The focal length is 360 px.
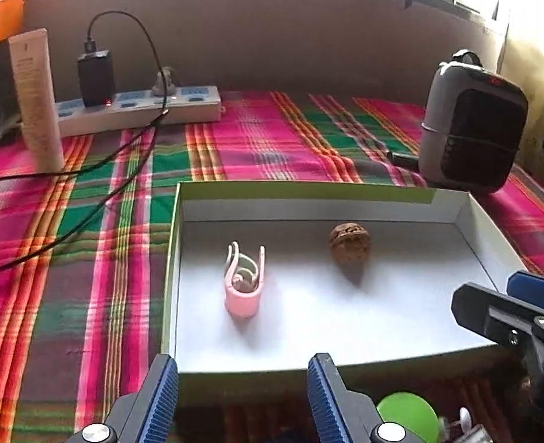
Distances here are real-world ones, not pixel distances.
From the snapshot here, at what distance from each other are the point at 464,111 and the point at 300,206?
0.193 metres

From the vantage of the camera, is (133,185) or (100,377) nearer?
(100,377)

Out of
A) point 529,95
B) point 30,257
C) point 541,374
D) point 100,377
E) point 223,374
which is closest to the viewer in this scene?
point 541,374

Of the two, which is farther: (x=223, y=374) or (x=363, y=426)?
(x=223, y=374)

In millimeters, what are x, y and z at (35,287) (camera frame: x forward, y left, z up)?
(200, 157, -40)

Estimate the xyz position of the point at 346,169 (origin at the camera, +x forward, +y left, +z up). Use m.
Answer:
(0.350, -0.073, 0.052)

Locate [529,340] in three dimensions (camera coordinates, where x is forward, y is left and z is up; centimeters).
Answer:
(9.3, -8.7, -3.5)

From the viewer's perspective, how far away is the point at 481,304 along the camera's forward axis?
123 millimetres

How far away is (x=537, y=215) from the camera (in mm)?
355

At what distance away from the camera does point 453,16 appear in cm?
57.7

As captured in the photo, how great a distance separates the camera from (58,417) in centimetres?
13.6

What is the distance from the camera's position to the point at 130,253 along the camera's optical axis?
23.2cm

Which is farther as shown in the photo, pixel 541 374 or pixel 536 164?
pixel 536 164

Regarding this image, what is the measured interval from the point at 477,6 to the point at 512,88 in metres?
0.492

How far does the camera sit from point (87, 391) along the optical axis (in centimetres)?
15.1

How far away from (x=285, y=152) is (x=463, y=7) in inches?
22.93

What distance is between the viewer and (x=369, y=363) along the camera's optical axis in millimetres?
145

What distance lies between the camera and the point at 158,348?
0.177 m

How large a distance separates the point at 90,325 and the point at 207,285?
75mm

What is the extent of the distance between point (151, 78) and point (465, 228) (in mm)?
511

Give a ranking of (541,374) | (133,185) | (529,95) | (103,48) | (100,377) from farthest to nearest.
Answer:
(529,95) > (103,48) > (133,185) > (100,377) > (541,374)

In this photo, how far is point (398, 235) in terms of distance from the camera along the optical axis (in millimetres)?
275

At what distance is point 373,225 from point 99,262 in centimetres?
20.7
